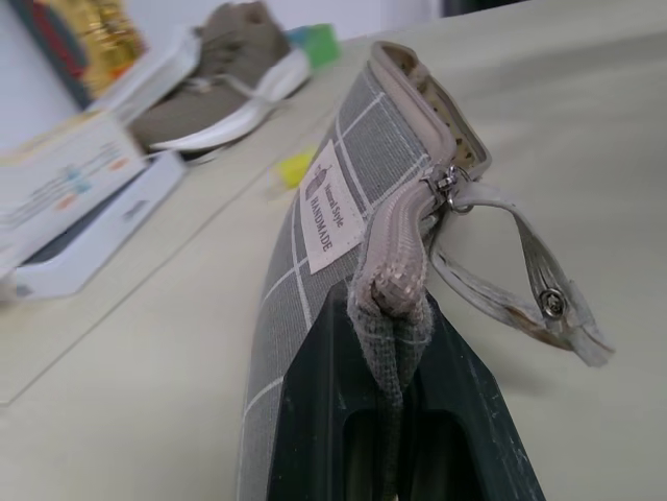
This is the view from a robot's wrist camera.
From the lens, the surface at (46, 336) is about 0.26 meters away.
The surface at (53, 389) has a depth from the camera of 0.22 meters.
The surface at (438, 331) is at a depth of 0.07 meters.
